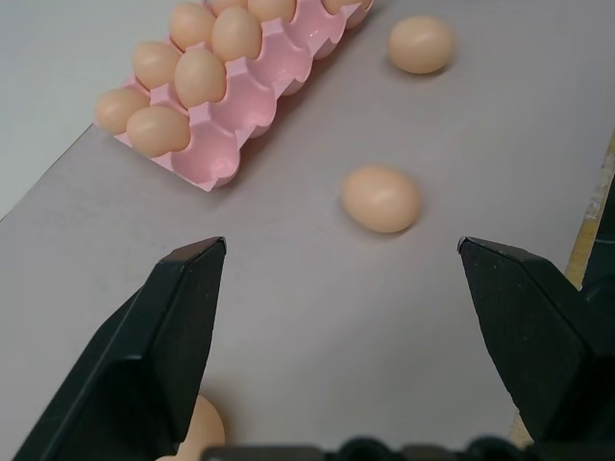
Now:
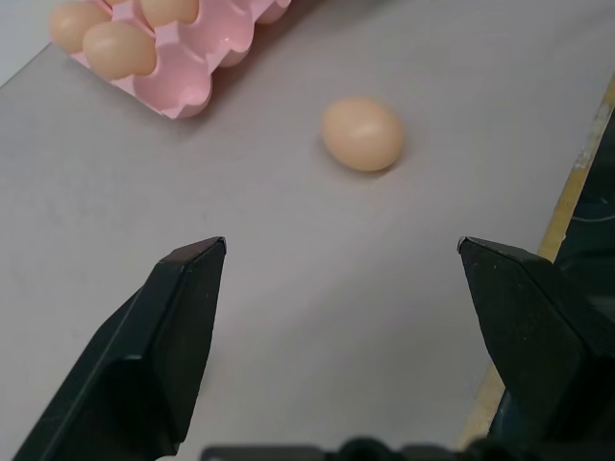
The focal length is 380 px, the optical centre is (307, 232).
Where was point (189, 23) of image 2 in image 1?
[218, 101]
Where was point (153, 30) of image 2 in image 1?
[187, 110]
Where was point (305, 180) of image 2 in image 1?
[329, 240]
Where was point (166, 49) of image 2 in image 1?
[199, 127]
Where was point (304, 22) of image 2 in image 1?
[320, 91]
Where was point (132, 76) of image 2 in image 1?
[169, 153]
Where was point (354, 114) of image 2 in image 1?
[372, 182]
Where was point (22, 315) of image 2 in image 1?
hidden
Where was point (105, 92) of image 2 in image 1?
[144, 164]
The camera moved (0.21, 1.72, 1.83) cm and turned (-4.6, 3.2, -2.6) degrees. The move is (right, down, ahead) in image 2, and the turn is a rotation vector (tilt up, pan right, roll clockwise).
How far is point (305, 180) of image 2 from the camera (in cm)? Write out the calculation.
Same point in image 1: (329, 240)
Lens distortion: small
Corrected for the turn = (329, 240) rotated by (4.6, -3.2, 2.6) degrees = (308, 210)
Disparity in y = 210 - 180 = 30 px
Pixels from centre = 210 - 232 = -22 px
Depth = (focal length × move down - pixels from centre × move ahead) / disparity = (380 × 1.72 - (-22) × 1.83) / 30 = (653.6 - (-40.26)) / 30 = 693.86 / 30 = 23.1 cm
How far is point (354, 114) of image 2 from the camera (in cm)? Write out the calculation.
Same point in image 1: (372, 182)
Lens distortion: small
Corrected for the turn = (372, 182) rotated by (4.6, -3.2, 2.6) degrees = (354, 154)
Disparity in y = 154 - 114 = 40 px
Pixels from centre = 154 - 232 = -78 px
Depth = (focal length × move down - pixels from centre × move ahead) / disparity = (380 × 1.72 - (-78) × 1.83) / 40 = (653.6 - (-142.74)) / 40 = 796.34 / 40 = 19.9 cm
